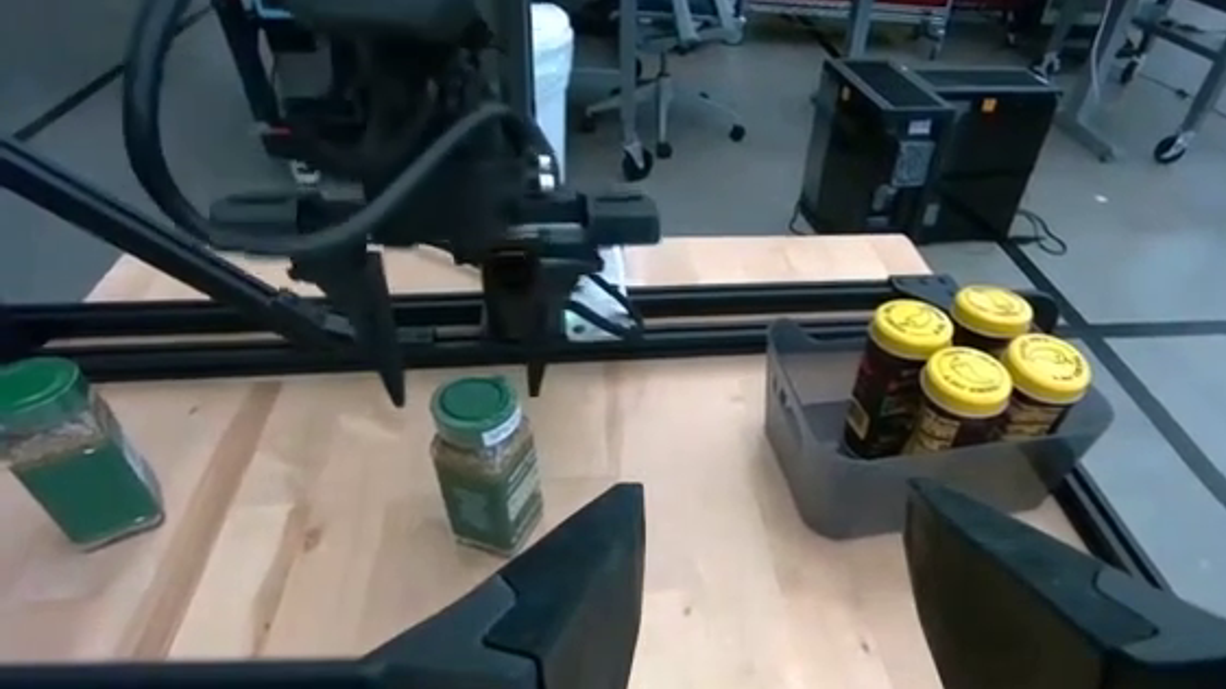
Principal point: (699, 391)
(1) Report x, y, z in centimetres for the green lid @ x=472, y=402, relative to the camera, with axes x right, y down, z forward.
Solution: -11.9, 0.7, 36.7
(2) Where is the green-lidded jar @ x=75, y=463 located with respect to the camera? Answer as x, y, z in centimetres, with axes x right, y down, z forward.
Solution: -33.0, 3.9, 36.9
